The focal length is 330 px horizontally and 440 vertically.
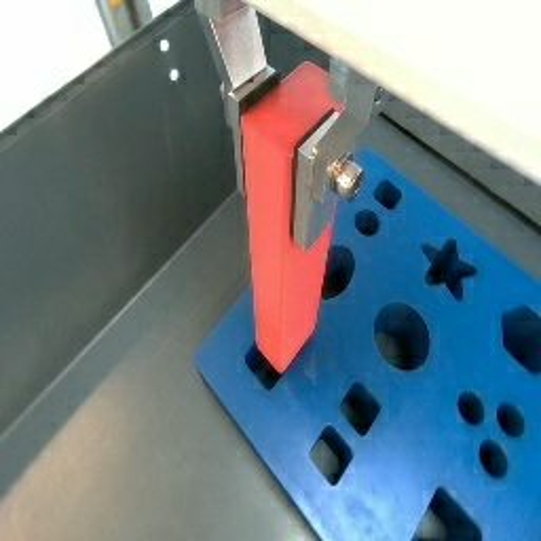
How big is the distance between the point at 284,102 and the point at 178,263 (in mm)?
245

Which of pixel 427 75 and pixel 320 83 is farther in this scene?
pixel 320 83

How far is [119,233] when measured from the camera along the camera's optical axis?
29.4 cm

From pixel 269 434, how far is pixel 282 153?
0.548 ft

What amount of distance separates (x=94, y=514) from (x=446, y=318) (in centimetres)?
30.5

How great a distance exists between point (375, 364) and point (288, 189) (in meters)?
0.16

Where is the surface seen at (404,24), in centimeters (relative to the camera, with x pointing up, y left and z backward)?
(3.8, -2.9, -6.6)

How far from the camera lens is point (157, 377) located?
0.988 feet

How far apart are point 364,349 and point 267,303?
106mm

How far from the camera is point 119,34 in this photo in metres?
0.27

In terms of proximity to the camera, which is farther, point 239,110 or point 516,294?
point 516,294

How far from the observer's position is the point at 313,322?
8.97 inches

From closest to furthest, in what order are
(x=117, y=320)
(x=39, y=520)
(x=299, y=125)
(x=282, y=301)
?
1. (x=299, y=125)
2. (x=282, y=301)
3. (x=39, y=520)
4. (x=117, y=320)

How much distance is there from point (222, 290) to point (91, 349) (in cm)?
13.2

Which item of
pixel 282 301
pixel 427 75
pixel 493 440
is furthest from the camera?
pixel 493 440

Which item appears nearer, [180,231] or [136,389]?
[136,389]

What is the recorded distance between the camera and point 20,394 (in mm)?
285

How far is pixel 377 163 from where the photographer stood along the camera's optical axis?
1.060 feet

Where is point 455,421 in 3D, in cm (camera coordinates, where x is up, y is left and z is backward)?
(-8.1, -13.5, -23.2)

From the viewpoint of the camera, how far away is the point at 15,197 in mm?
226

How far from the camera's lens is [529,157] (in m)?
0.06

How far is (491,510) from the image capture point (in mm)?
211

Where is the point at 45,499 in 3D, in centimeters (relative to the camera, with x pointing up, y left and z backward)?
(-14.0, 17.8, -26.6)
